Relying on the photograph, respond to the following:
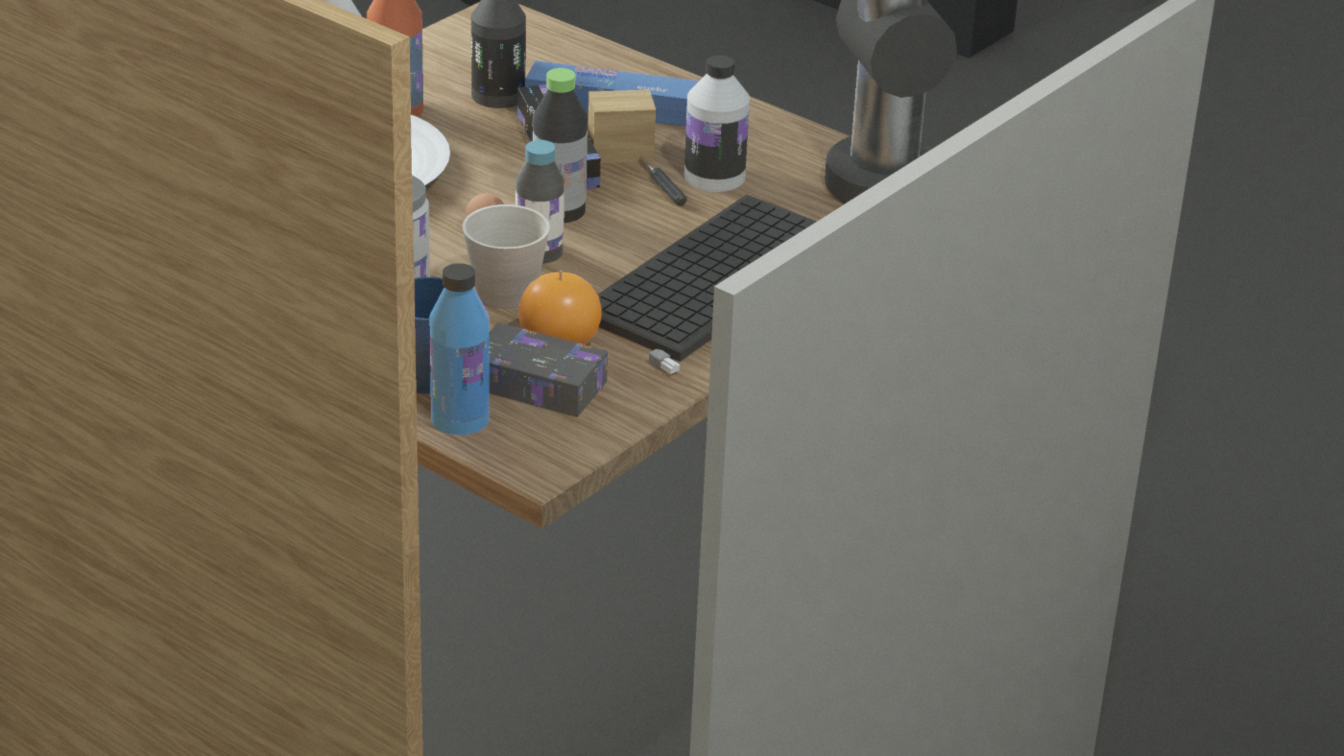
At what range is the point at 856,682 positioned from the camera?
2.66 m

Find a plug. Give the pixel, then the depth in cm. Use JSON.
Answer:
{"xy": [662, 362], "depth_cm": 266.8}

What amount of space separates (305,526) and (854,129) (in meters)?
0.86

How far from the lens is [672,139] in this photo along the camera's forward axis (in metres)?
3.07

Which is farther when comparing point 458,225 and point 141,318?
point 458,225

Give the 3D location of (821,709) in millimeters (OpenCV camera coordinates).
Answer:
(144, 319, 2619)

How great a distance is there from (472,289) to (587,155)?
18.93 inches

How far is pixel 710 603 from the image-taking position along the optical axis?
7.787 feet

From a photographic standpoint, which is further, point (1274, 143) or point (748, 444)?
point (1274, 143)

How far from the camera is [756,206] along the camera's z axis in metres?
2.92

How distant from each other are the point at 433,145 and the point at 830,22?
7.048 ft

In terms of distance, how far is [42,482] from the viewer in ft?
8.69

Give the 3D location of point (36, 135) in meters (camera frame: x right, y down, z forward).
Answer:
(-0.561, -0.214, 2.406)

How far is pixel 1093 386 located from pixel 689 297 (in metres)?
0.44

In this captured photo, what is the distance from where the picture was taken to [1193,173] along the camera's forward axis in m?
4.61

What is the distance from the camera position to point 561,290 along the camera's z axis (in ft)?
8.71

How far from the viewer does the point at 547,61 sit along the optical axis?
126.80 inches

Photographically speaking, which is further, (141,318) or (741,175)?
(741,175)
